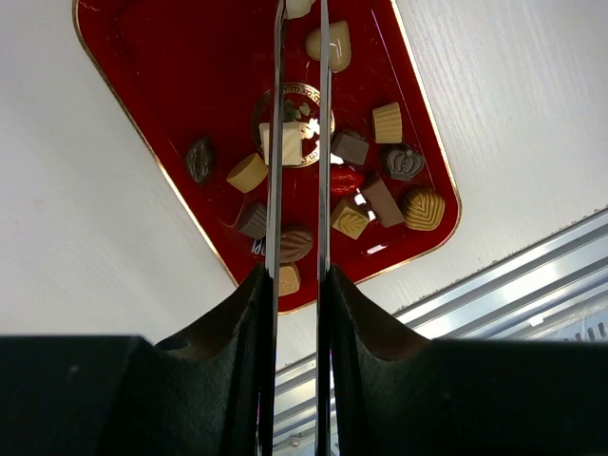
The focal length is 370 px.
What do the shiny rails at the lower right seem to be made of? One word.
Metal
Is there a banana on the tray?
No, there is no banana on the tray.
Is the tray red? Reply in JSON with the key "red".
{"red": true}
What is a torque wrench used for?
It is used to tighten bolts or nuts to a specific torque.
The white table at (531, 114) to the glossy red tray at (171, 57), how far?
23.9cm
